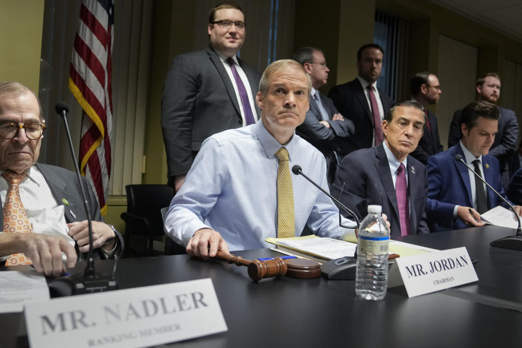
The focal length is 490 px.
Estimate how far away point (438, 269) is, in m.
1.163
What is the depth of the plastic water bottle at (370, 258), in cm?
107.8
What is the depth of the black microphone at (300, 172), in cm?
158.4
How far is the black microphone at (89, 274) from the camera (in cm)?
93.0
